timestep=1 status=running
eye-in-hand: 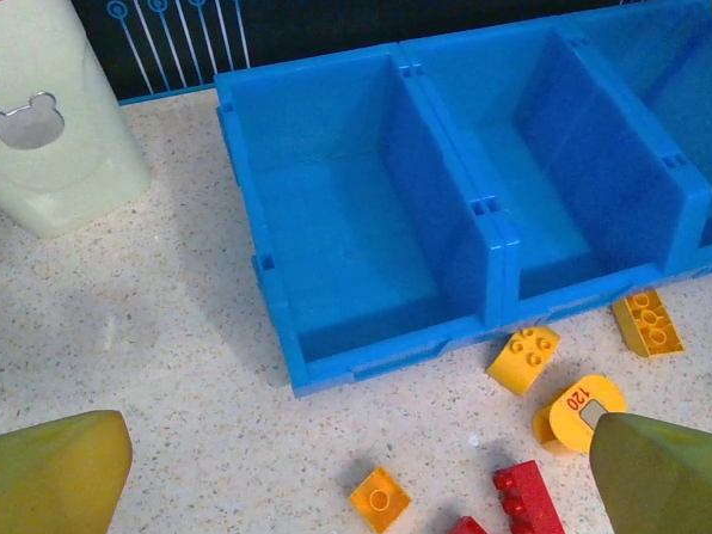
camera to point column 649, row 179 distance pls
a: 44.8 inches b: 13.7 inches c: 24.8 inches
b

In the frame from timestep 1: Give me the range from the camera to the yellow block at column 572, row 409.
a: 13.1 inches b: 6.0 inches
a

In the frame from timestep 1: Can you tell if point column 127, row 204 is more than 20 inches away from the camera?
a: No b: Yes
a

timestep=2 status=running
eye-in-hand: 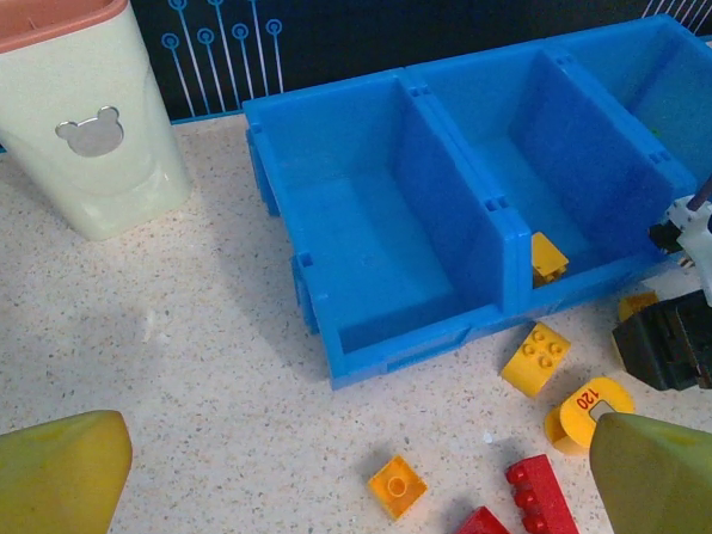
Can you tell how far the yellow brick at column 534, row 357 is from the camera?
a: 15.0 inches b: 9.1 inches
a

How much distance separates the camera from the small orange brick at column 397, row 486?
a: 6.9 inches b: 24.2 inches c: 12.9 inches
c

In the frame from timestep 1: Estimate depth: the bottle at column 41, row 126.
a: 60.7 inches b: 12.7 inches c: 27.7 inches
b

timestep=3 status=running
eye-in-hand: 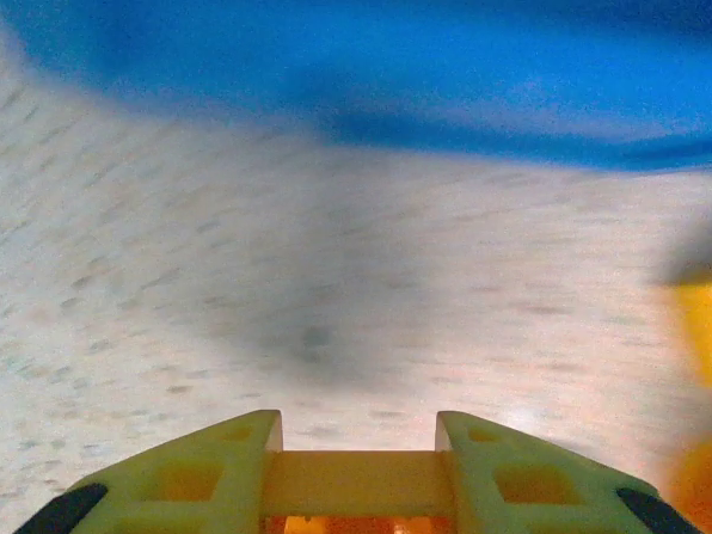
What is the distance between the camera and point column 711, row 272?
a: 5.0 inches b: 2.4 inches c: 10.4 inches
a

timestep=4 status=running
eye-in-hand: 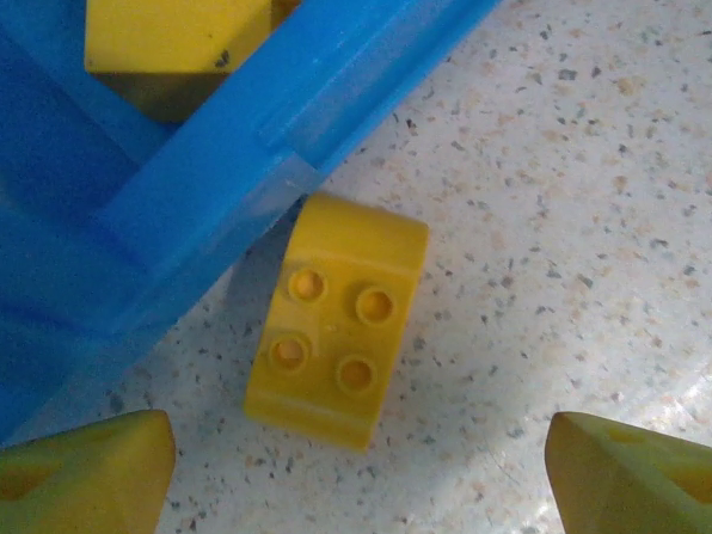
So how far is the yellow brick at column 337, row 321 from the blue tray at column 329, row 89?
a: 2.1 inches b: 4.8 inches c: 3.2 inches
a

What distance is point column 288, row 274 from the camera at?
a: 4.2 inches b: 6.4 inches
a

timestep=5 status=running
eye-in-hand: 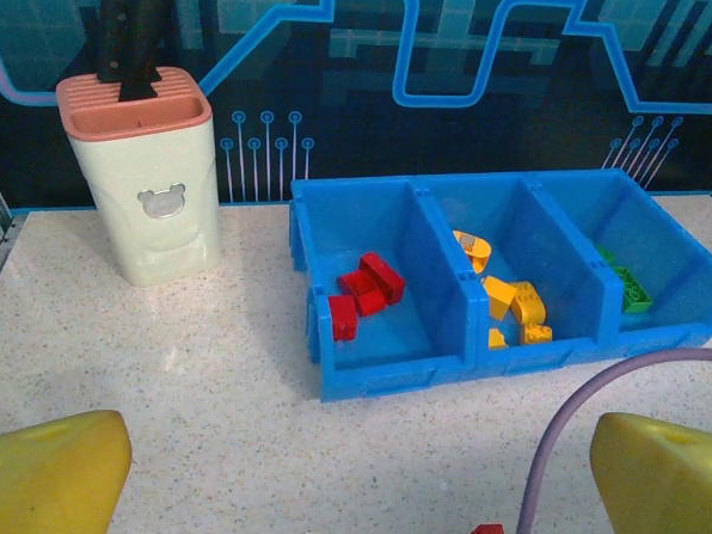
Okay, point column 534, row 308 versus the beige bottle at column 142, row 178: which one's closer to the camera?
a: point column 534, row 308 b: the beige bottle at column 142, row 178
b

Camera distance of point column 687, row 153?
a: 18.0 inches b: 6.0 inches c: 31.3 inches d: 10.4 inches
c

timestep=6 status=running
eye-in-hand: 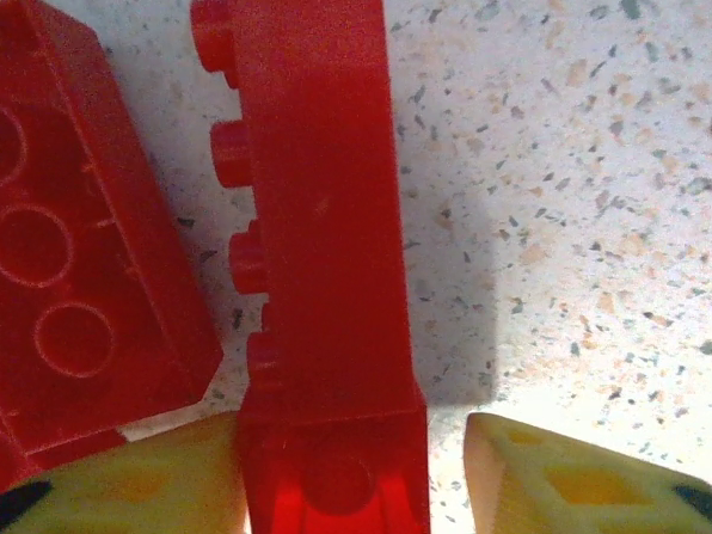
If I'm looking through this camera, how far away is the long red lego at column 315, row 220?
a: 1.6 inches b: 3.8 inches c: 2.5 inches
c

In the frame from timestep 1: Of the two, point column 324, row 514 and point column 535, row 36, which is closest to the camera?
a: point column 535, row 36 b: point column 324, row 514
b

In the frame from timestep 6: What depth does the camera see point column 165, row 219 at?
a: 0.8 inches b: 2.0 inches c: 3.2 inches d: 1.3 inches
c

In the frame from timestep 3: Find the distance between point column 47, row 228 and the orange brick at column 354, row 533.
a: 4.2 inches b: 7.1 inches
a

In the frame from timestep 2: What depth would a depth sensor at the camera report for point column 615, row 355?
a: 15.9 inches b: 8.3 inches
a

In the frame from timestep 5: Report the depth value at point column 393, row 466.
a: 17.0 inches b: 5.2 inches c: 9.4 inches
a

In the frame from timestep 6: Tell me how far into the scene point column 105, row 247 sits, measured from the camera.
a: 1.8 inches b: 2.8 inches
b

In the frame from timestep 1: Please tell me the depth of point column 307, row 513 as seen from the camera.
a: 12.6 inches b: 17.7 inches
a

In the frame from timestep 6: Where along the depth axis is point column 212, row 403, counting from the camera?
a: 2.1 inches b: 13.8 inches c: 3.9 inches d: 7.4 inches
c

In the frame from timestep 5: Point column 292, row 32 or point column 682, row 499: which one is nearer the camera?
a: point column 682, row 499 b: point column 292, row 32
a

